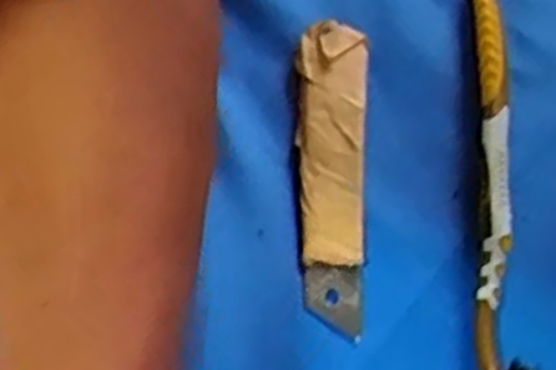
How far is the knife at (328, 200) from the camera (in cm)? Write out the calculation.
Edges: (332, 19), (326, 325)
Real span parallel to the image plane ≈ 10.0 cm
Span in the image = sqrt((332 - 326)^2 + (325 - 19)^2) = 306 px
Focal length ≈ 950 px
Depth = focal length * real span / span in the image = 950 * 10.0 / 306 = 31.0 cm
